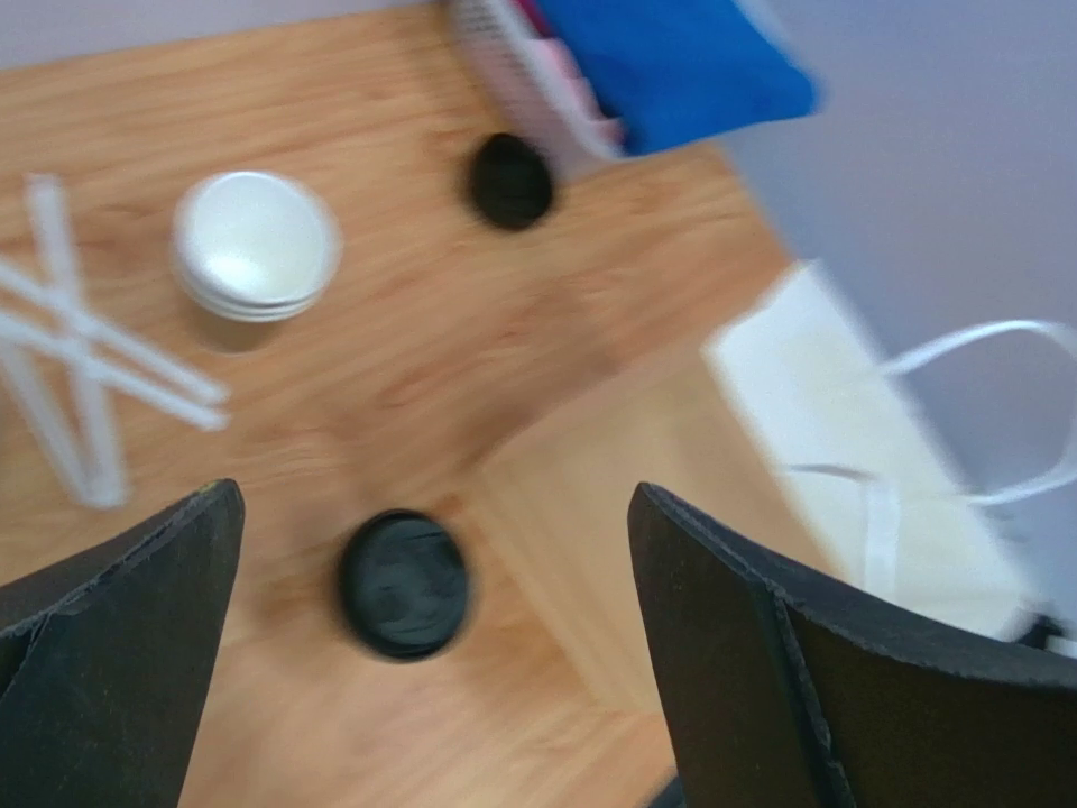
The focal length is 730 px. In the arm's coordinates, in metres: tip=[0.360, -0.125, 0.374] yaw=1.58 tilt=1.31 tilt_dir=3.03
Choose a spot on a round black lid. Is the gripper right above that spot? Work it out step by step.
Round black lid: at (401, 565)
Going straight down, the gripper lands at: (214, 650)
Gap right in the picture ≈ 0.085 m
Gap up in the picture ≈ 0.042 m
Picture right, in the arm's axes = (cos(yaw), sin(yaw)) = (cos(1.58), sin(1.58)) = (-0.009, 1.000)
Picture up, in the arm's axes = (-sin(yaw), cos(yaw)) = (-1.000, -0.009)
Move = gap right * picture right + gap up * picture up = 0.085 * (-0.009, 1.000) + 0.042 * (-1.000, -0.009) = (-0.043, 0.085) m
New position = tip + move = (0.360, -0.125) + (-0.043, 0.085) = (0.317, -0.040) m
Distance to move = sqrt((-0.043)^2 + 0.085^2) = 0.095 m
Lined up (within 0.02 m)? 0.095 >= 0.02, so no
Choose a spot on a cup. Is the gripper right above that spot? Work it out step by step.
Cup: at (256, 231)
Going straight down, the gripper lands at: (214, 650)
Gap right in the picture ≈ -0.020 m (measured in the arm's xy plane; from this camera angle, the point appears right of the landing spot)
Gap up in the picture ≈ 0.227 m
Picture right, in the arm's axes = (cos(yaw), sin(yaw)) = (cos(1.58), sin(1.58)) = (-0.009, 1.000)
Picture up, in the arm's axes = (-sin(yaw), cos(yaw)) = (-1.000, -0.009)
Move = gap right * picture right + gap up * picture up = -0.020 * (-0.009, 1.000) + 0.227 * (-1.000, -0.009) = (-0.227, -0.022) m
New position = tip + move = (0.360, -0.125) + (-0.227, -0.022) = (0.133, -0.147) m
Distance to move = sqrt((-0.227)^2 + (-0.022)^2) = 0.228 m
Lined up (within 0.02 m)? 0.228 >= 0.02, so no
